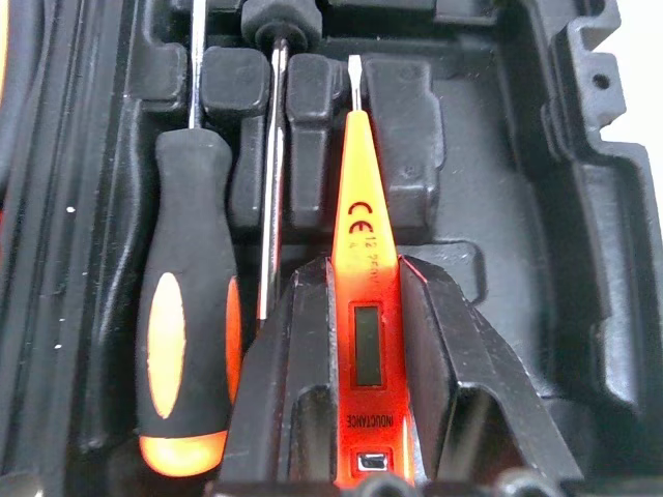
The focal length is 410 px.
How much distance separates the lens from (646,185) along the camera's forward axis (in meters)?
0.105

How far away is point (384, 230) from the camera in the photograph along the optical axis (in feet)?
0.315

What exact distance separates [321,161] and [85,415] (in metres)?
0.082

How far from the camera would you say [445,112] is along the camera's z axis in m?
0.132

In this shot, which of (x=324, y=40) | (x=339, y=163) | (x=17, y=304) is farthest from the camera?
(x=324, y=40)

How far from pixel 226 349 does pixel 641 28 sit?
0.183 m

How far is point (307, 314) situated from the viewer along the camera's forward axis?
73mm

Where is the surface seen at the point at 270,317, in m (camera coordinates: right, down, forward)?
(-0.011, 0.013, 0.078)

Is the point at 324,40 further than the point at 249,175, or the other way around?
the point at 324,40

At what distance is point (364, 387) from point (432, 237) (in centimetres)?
5.1

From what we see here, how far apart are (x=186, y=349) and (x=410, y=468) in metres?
0.055

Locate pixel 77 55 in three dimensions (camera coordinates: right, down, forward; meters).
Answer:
(-0.066, -0.051, 0.106)

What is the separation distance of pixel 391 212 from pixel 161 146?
62 millimetres

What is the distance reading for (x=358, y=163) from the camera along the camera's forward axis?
100 millimetres

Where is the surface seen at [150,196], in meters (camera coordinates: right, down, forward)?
(-0.046, -0.014, 0.105)

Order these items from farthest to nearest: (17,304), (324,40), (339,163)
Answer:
(324,40) → (339,163) → (17,304)

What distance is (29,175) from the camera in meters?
0.097

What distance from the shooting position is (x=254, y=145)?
0.111 m

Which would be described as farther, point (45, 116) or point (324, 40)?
point (324, 40)

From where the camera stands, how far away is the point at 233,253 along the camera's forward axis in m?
0.112

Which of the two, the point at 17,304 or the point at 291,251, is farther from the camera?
the point at 291,251

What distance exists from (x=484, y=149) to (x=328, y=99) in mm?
53

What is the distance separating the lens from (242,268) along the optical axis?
4.42 inches
